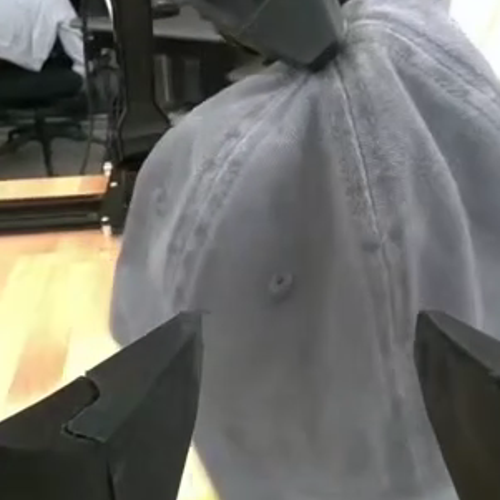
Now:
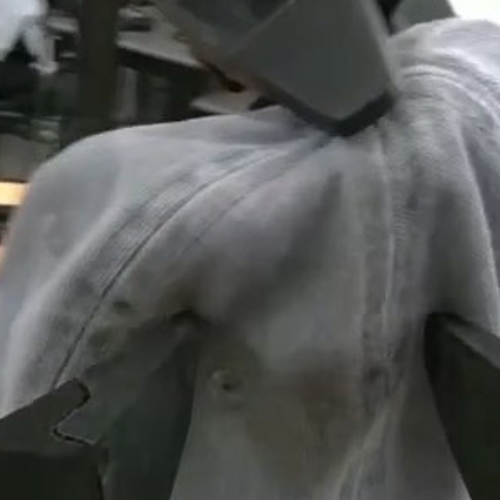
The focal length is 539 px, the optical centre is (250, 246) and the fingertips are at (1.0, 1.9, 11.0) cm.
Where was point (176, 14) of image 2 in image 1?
[201, 5]
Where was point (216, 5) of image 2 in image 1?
out of view
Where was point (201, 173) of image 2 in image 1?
[241, 128]
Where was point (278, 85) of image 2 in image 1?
[270, 46]
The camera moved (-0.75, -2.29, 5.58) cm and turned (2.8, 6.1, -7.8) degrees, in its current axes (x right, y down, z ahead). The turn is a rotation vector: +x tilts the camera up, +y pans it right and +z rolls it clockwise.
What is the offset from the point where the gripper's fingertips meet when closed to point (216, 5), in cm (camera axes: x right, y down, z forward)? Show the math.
In image 1: out of view, so can't triangulate
Estimated depth ≈ 11.7 cm
Right of the camera = (x - centre x) · depth / focal length = (216 - 250) · 11.7 / 539 = -0.7 cm
Down from the camera = (y - centre y) · depth / focal length = (5 - 246) · 11.7 / 539 = -5.2 cm
Offset = (right, down, depth) - fingertips = (-0.7, -5.2, 11.7) - (1.0, 1.9, 11.0) = (-1.7, -7.1, 0.7) cm
Is that point where the fingertips would close? no
